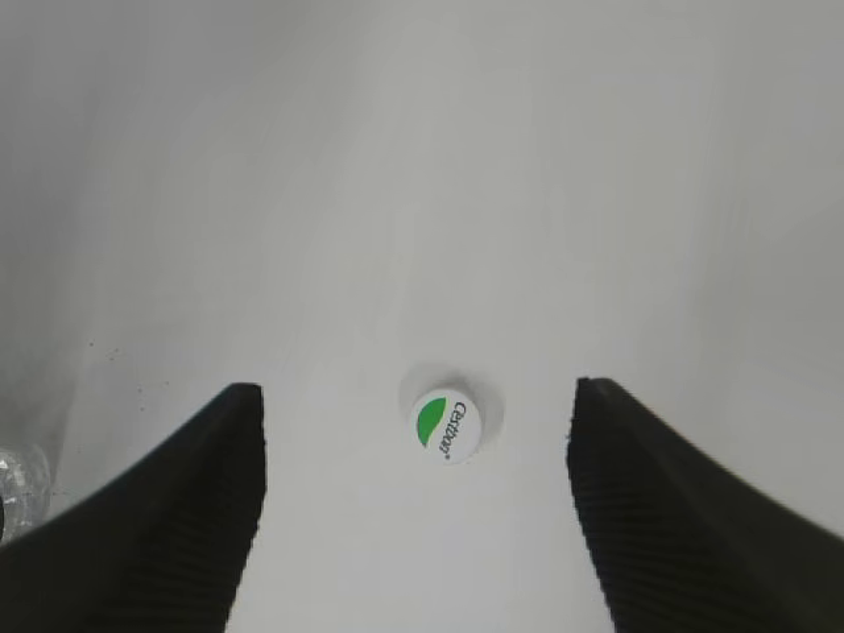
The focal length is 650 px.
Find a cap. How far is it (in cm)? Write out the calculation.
Pixel: (445, 426)
Endpoints: (425, 393), (472, 454)
Span in pixels = sqrt((472 - 425)**2 + (454 - 393)**2) = 77 px
Actual span ~ 3.0 cm
Distance = focal length * actual span / span in pixels = 650 * 3.0 / 77 = 25.3 cm
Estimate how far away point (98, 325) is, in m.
0.290
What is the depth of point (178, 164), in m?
0.292
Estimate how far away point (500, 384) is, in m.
0.270
